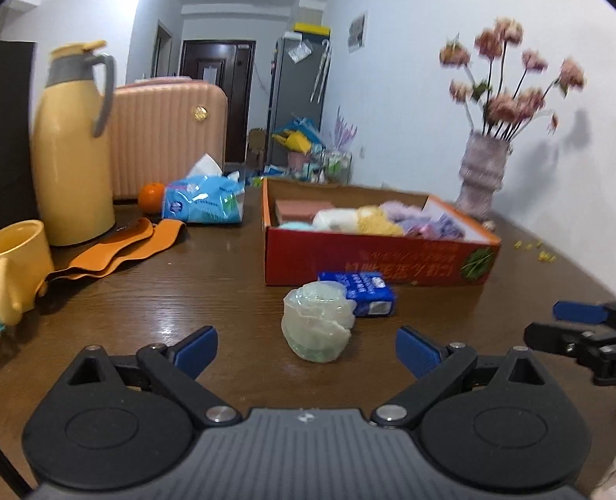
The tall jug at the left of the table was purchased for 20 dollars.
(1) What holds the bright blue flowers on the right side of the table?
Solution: The flowers on the right are dusty pink rather than bright blue, and they stand in a vase.
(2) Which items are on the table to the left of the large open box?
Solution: Yellow jug, yellow mug, orange straps, round orange object, tissue pack, pink case
(3) What's the distance between the red cardboard box at pixel (371, 258) and the yellow jug at pixel (71, 153)?
Solution: Somewhere around 17.1 in.
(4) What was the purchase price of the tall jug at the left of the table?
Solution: The tall jug was purchased for 20 dollars.
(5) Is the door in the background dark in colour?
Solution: Yes, the door in the background is dark.
(6) Can you tell me which is farther away, the yellow jug at pixel (71, 153) or the point at (171, 72)?
Solution: The point at (171, 72), I'd say.
(7) Are the camera and the blue tissue bag at pixel (203, 198) separated by more than 9.6 in?
Solution: Yes.
(8) The blue tissue pack at pixel (360, 291) and the point at (393, 180): which one is nearer to the camera?
Solution: the blue tissue pack at pixel (360, 291)
